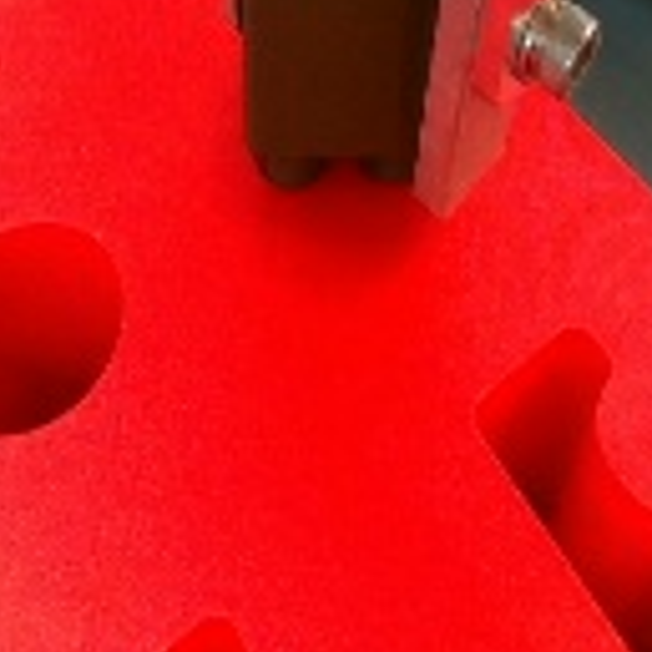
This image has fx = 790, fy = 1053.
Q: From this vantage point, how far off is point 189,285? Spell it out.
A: fourteen centimetres
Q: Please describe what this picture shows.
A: The picture shows a close view of a bright red surface with several shaped recesses, with a dark brown part, a pale translucent strip and a metal screw head at the top.
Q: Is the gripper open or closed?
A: It cannot be determined from this view whether the gripper is open or closed.
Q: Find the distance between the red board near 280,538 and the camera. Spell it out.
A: twelve centimetres
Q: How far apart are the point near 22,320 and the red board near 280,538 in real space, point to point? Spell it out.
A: seven centimetres
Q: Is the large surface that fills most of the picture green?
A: No, the surface is red.
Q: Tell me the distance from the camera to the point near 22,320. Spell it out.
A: sixteen centimetres
